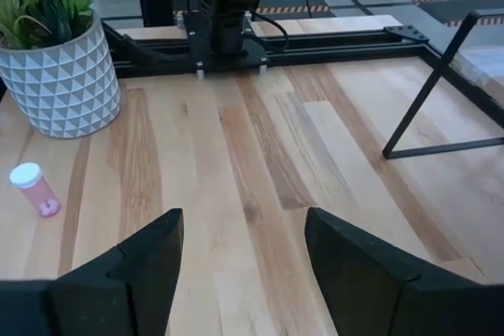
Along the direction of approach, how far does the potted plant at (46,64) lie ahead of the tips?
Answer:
24.4 cm.
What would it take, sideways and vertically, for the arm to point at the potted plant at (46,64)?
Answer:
19.5 cm left, 4.8 cm up.
